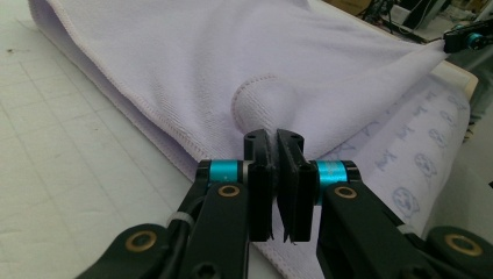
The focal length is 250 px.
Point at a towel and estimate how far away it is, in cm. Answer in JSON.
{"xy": [214, 69], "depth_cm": 20.6}
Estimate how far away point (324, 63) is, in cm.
28.2
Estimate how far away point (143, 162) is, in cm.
14.1
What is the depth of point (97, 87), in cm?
17.5
